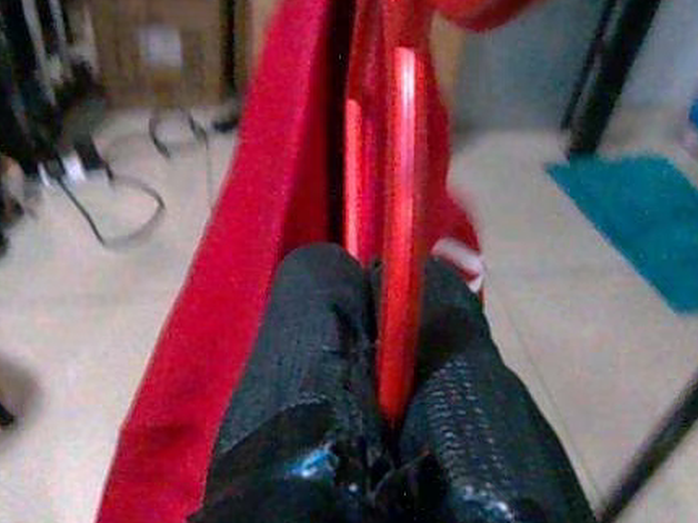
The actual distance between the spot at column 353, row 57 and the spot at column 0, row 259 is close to 116.8 centimeters.
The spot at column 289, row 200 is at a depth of 13.5 centimeters.
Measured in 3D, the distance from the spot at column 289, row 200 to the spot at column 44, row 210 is 123.0 centimeters.
